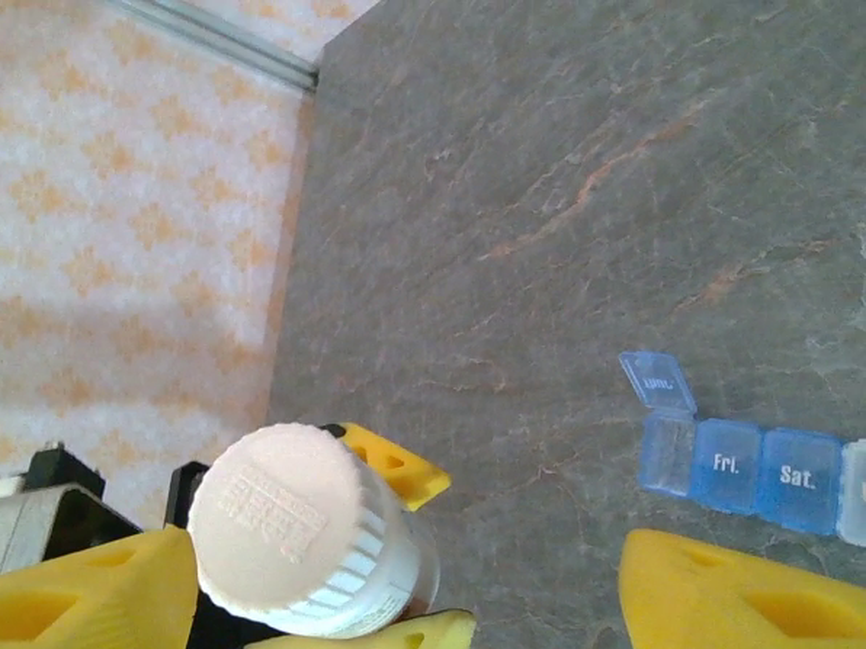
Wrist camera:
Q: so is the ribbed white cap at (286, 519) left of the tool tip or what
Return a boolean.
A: True
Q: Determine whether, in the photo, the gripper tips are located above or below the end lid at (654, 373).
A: Below.
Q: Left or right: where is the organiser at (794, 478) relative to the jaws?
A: Right.
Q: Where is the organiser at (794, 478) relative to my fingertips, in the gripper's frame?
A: 15.9 cm right; 7.9 cm down; 11.5 cm forward.
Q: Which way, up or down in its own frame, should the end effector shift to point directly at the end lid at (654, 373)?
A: Down.
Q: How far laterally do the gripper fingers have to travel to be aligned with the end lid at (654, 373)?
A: 11.6 cm right.
